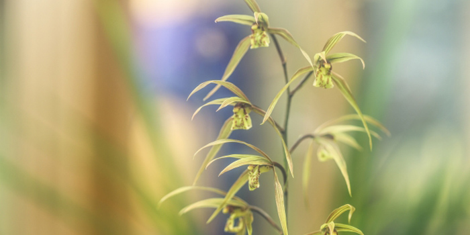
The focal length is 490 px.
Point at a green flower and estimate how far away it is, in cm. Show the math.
Location: (331, 59)
Endpoints: (315, 86), (350, 31)
Span in the image = sqrt((350 - 315)^2 + (86 - 31)^2) = 65 px
True span ≈ 3.1 cm
Distance = focal length * true span / span in the image = 490 * 3.1 / 65 = 23.4 cm
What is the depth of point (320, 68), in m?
0.233
